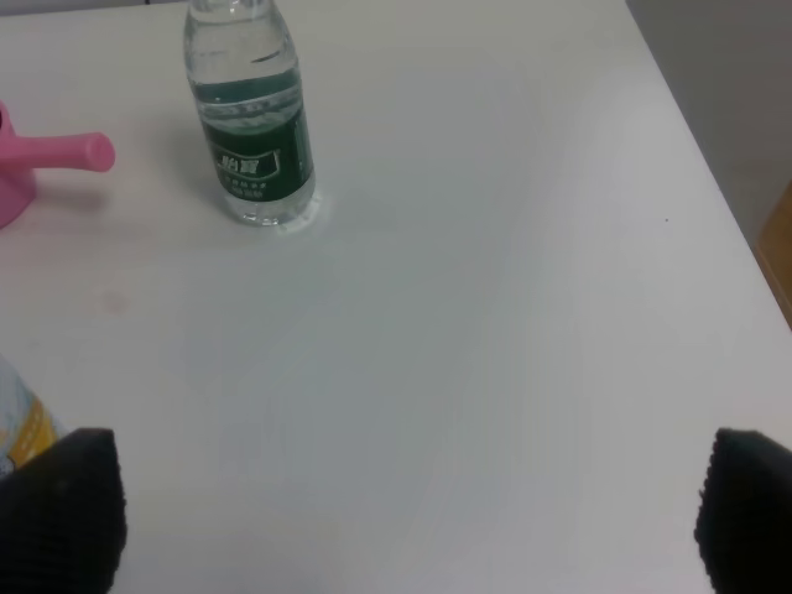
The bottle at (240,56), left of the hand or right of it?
left
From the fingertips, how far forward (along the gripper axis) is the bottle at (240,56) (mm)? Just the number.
310
